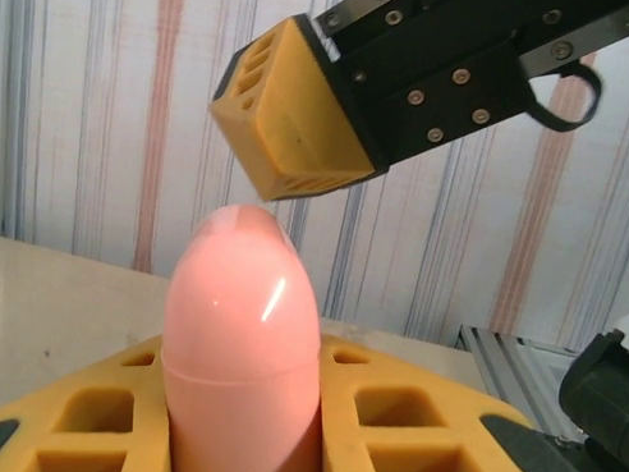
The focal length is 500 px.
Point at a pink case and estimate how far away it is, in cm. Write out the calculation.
Location: (240, 331)
Edges: (163, 346), (318, 346)
Size in pixels = 318 − 163 = 155 px
True size ≈ 2.0 cm
Depth = focal length × true size / size in pixels = 500 × 2.0 / 155 = 6.5 cm
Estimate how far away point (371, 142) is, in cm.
17.6
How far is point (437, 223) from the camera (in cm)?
67.0
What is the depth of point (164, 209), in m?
0.756
